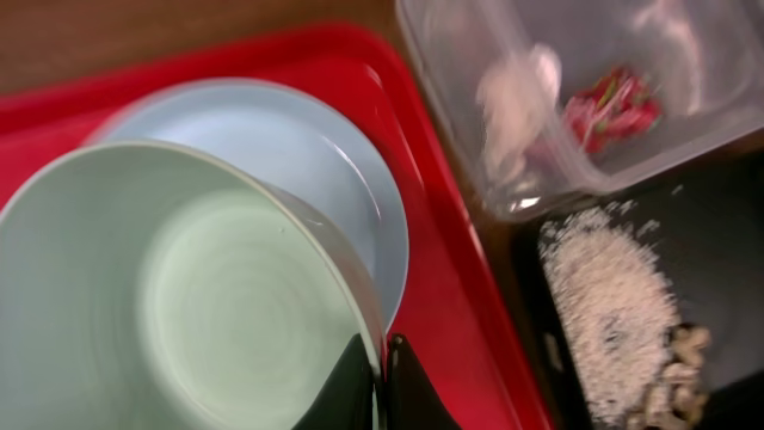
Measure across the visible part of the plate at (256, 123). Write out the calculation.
Physical span: about 16.4 cm
Edge pixels: (155, 93), (408, 248)
Apparent span = sqrt((408 - 155)^2 + (248 - 93)^2) = 297 px
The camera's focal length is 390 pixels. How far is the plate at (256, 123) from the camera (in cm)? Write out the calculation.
Depth = focal length * physical span / apparent span = 390 * 16.4 / 297 = 21.5 cm
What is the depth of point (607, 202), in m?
0.279
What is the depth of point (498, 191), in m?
0.248
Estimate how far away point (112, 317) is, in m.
0.126
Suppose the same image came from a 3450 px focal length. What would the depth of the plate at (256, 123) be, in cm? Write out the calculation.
Depth = focal length * physical span / apparent span = 3450 * 16.4 / 297 = 190.5 cm
